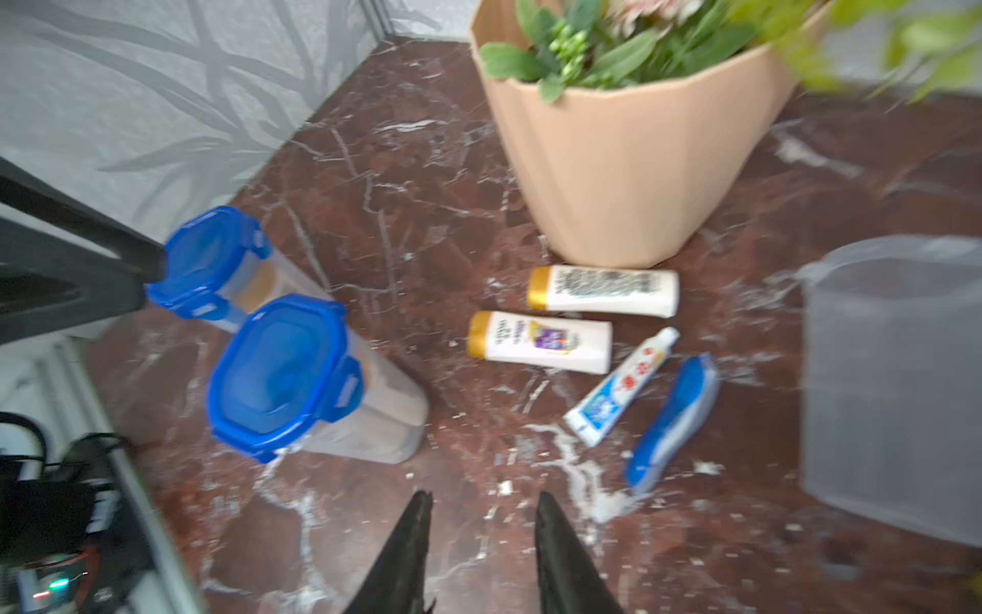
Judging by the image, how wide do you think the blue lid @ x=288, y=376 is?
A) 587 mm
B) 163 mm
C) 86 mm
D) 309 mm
C

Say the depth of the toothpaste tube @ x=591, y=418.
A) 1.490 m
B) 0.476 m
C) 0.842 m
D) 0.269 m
D

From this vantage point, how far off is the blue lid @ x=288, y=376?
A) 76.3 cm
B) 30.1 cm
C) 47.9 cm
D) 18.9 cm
D

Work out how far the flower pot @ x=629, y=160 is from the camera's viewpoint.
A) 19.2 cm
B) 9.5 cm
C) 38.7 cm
A

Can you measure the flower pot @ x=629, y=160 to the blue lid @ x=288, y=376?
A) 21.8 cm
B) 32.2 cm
A

